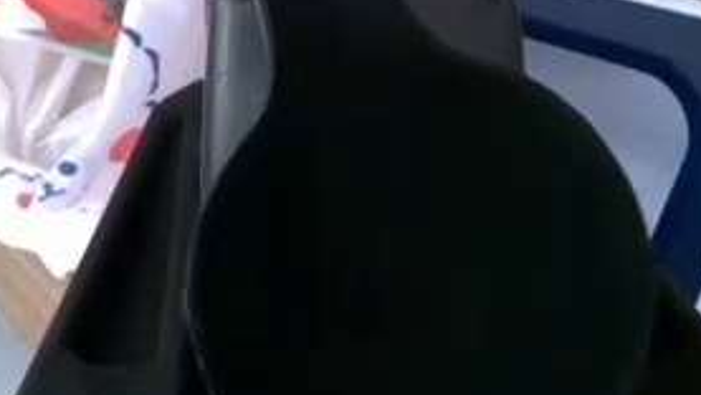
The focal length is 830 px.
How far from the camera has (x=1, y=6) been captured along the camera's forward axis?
0.280 metres

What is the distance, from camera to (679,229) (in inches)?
5.96

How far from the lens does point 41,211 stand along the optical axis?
247mm

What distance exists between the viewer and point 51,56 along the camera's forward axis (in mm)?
360

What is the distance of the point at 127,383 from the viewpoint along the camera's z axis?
0.261ft

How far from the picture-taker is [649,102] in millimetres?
158

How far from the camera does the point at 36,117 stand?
1.165 feet
